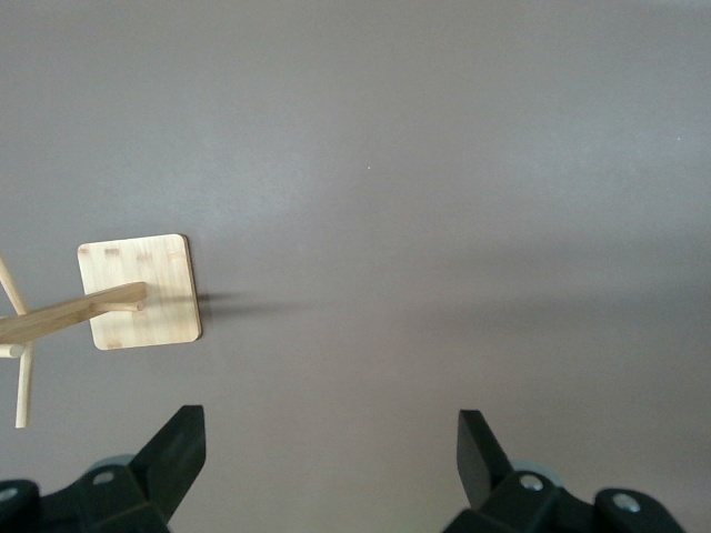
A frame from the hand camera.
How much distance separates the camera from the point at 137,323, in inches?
24.8 inches
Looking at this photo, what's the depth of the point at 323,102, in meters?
0.598 meters
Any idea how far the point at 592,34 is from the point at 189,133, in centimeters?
57.4 centimeters
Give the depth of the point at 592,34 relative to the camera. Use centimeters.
58.2 centimeters
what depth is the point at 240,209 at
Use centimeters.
61.8 centimeters
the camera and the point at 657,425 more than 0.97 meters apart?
no
